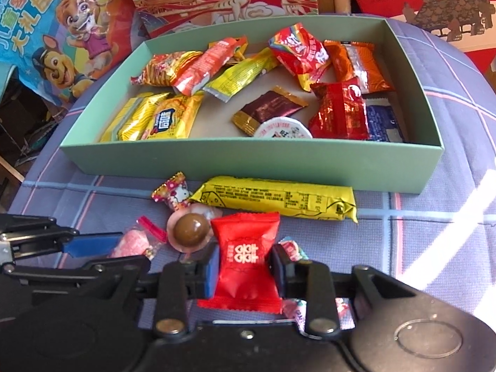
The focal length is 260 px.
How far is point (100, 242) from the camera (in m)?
0.189
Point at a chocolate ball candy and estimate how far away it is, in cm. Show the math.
Pixel: (191, 228)
Opposite edges: (180, 244), (202, 215)
Span in pixels = sqrt((202 - 180)**2 + (244 - 215)**2) = 36 px
Actual span ~ 3.0 cm
Distance = focal length * actual span / span in pixels = 260 * 3.0 / 36 = 21.7 cm
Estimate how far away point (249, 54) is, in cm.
36.0
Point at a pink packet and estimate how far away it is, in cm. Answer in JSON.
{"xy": [144, 238], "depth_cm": 20.1}
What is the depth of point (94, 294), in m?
0.070
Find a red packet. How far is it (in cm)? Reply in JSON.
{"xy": [246, 236], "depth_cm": 14.3}
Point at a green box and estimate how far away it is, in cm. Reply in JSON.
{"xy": [361, 165], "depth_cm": 17.6}
